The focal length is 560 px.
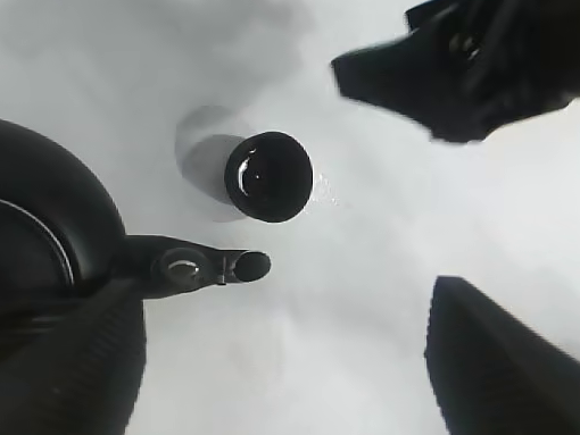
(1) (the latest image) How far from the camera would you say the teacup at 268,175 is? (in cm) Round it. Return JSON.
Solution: {"estimate_cm": 33}
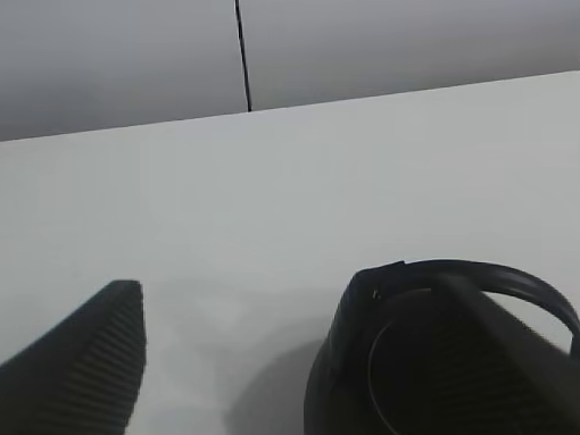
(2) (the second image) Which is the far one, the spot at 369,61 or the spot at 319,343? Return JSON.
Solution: {"estimate": "spot at 369,61"}
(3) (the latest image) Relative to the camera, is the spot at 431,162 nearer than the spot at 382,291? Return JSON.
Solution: {"estimate": false}
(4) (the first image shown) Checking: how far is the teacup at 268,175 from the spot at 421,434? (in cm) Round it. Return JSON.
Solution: {"estimate_cm": 22}
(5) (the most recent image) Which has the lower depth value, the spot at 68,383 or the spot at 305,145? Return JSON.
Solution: {"estimate": "spot at 68,383"}
